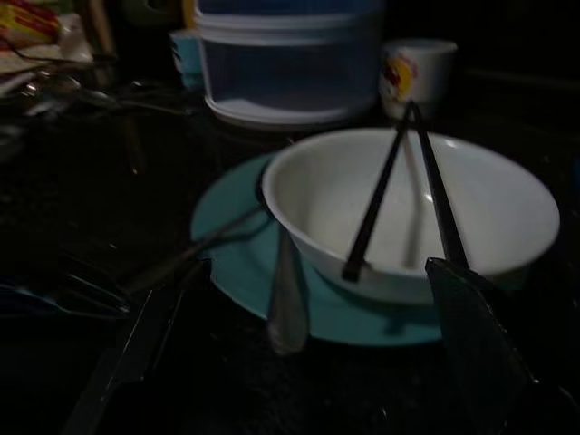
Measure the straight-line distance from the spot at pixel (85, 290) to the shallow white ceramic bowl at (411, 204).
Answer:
22 centimetres.
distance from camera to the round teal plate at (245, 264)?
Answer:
22 centimetres.
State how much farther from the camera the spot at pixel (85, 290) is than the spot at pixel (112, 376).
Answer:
5 centimetres.
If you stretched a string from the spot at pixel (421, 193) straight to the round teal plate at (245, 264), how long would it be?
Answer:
14 centimetres.
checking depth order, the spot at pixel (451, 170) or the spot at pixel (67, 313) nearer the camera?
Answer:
The spot at pixel (67, 313).
